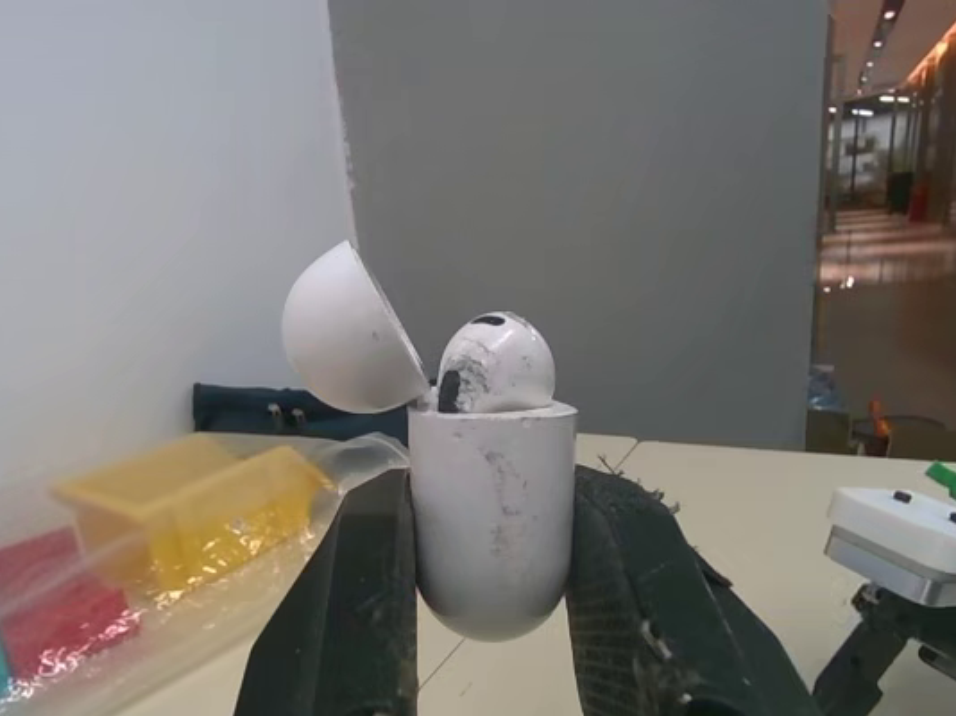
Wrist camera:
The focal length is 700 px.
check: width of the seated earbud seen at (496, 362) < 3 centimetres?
Yes

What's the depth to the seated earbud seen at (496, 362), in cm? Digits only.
8.2

